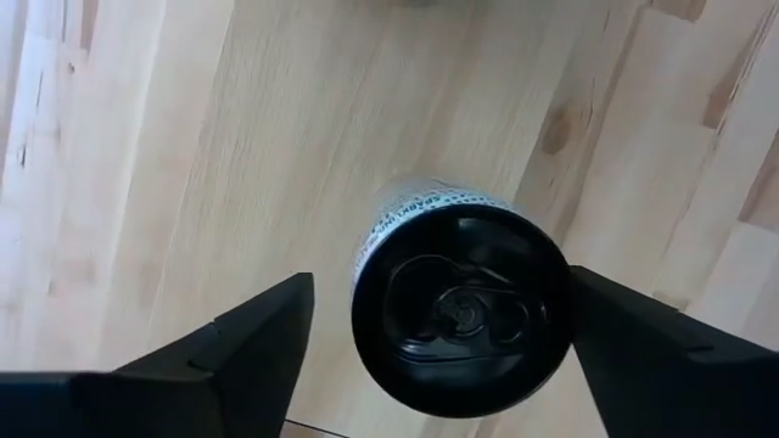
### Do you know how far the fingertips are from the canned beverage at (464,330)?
approx. 0.016 m

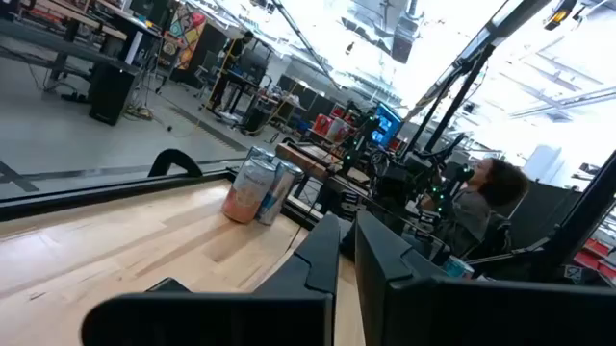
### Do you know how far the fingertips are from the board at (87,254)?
approx. 0.356 m

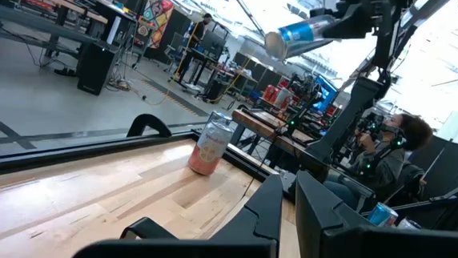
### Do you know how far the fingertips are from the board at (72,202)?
approx. 0.350 m

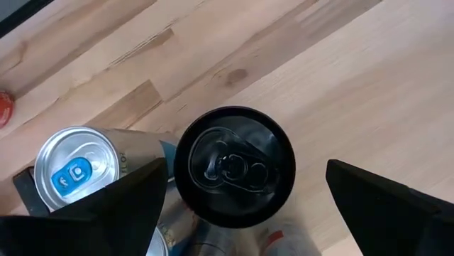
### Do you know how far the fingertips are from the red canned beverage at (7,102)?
approx. 0.390 m

